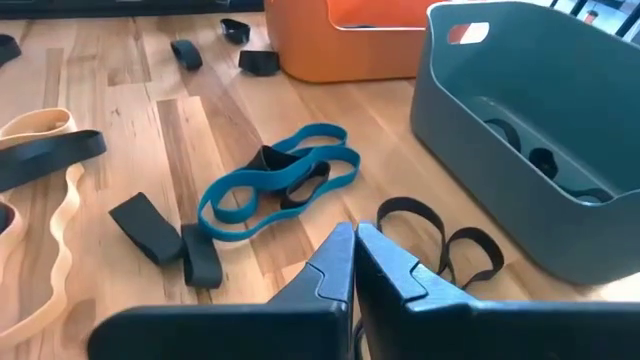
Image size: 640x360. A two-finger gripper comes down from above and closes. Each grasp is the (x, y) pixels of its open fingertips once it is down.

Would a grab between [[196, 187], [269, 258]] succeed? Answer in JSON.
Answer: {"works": true}

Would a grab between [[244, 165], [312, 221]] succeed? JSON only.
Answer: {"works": true}

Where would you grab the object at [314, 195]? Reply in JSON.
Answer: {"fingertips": [[241, 164], [315, 222]]}

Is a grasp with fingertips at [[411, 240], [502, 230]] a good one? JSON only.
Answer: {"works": false, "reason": "blocked"}

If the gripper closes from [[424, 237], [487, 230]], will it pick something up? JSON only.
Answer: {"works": false, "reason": "blocked"}

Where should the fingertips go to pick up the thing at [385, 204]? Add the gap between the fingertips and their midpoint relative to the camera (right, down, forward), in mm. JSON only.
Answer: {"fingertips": [[401, 232], [420, 195]], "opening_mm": 49, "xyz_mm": [74, 27, 278]}

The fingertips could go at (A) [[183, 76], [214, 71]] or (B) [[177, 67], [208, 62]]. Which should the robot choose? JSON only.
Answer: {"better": "B", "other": "misses"}

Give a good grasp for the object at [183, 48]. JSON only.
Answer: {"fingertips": [[170, 61], [204, 54]]}

